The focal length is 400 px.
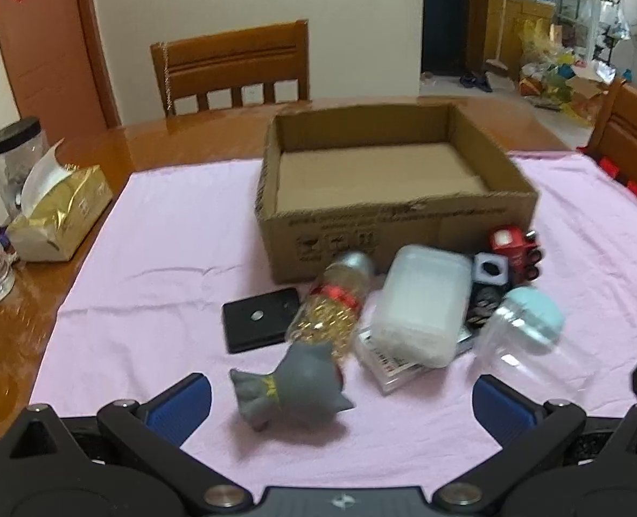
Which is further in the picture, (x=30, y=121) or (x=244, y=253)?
(x=30, y=121)

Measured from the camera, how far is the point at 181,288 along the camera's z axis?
1.199 feet

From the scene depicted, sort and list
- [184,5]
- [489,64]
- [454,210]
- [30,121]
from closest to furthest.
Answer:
[454,210]
[30,121]
[184,5]
[489,64]

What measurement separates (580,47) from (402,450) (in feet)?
14.349

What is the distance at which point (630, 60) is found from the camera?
312.6 centimetres

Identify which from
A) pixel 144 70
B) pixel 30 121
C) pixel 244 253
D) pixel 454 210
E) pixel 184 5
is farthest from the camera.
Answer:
pixel 144 70

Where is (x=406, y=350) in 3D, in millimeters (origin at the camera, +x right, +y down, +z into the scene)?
(61, 64, 270)

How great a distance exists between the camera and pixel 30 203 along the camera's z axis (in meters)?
0.387

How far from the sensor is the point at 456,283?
0.919 ft

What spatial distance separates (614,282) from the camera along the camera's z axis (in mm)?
329

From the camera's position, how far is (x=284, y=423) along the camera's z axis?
25.9cm

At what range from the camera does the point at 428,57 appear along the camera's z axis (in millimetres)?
3573

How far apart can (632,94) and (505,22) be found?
335.6 centimetres

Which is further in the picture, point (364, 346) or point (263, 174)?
point (263, 174)

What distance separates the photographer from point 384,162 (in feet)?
1.626

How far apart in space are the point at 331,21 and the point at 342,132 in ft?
5.584

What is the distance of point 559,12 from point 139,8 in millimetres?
3806

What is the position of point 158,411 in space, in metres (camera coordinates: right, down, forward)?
(-0.047, 0.043, 0.103)

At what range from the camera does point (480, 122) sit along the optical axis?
2.062 ft

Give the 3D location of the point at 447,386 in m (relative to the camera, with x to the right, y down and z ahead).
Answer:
(0.094, 0.093, 0.271)

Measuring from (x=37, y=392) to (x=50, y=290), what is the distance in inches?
5.50

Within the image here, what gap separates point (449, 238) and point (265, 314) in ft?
0.566

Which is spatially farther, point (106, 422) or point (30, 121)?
point (30, 121)
